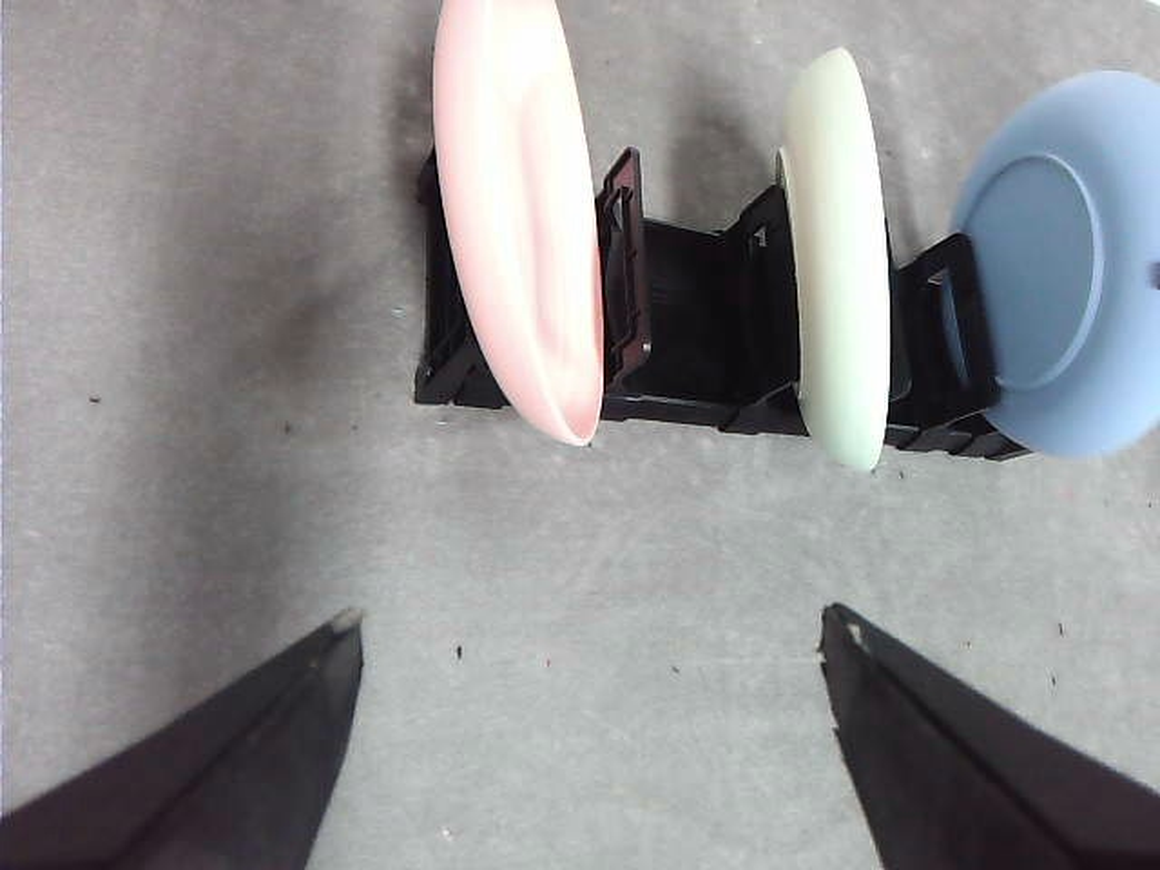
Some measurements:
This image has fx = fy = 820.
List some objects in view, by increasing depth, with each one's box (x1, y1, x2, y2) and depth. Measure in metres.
- pink plate: [433, 0, 604, 444]; 0.368 m
- blue plate: [953, 72, 1160, 457]; 0.414 m
- black dish rack: [415, 149, 1028, 460]; 0.464 m

